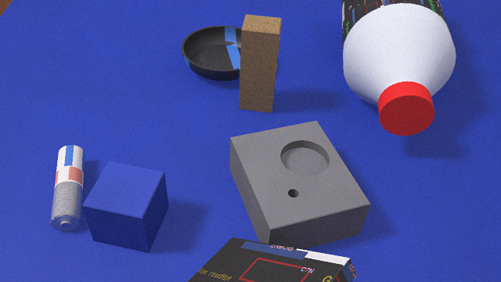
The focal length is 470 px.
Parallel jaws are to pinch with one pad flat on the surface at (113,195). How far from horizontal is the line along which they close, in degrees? 90°
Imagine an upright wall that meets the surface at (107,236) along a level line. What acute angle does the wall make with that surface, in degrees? 0°
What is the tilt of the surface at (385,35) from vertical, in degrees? 46°
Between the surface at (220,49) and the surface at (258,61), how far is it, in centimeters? 8.1 cm
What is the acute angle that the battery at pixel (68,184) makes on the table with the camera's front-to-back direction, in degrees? 14°
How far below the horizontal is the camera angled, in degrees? 44°
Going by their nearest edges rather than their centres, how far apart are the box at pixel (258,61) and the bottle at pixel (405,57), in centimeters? 4.3 cm
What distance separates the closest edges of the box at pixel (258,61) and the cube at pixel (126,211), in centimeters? 9.2 cm
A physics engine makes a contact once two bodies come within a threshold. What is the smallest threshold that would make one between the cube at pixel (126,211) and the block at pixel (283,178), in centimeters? 4.0 cm
